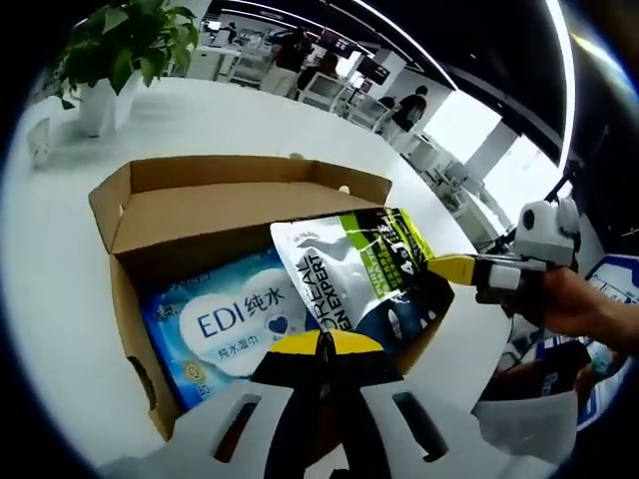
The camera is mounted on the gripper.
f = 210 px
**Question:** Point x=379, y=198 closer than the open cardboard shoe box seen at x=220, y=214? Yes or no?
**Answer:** No

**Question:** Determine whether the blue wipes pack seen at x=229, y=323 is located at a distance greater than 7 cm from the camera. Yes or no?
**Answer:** Yes

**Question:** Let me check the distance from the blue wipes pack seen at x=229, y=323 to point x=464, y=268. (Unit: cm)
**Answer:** Approximately 20.6 cm

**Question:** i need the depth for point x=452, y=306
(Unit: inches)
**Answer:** Approximately 14.4 in

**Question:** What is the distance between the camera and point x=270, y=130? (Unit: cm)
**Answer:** Approximately 47.5 cm

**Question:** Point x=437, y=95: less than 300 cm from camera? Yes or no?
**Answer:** No

